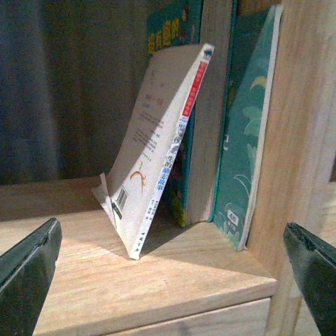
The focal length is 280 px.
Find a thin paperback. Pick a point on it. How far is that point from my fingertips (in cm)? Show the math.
Where the fingertips would meet: at (171, 230), depth ~ 10.2 cm
Thin paperback: at (160, 154), depth ~ 25.5 cm
Ahead = object depth - fingertip depth = 25.5 - 10.2 = 15.3 cm
Right of the fingertips ~ 0.4 cm
Down from the fingertips ~ -3.7 cm
Distance = sqrt(ahead**2 + right**2 + down**2) = sqrt(15.3**2 + 0.4**2 + (-3.7)**2) = 15.7 cm
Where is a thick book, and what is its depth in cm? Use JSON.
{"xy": [210, 120], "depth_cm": 28.8}
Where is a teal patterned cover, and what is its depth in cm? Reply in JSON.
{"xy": [246, 140], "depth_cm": 25.9}
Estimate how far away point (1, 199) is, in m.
0.413
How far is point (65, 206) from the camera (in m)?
0.384
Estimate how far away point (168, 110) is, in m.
0.257
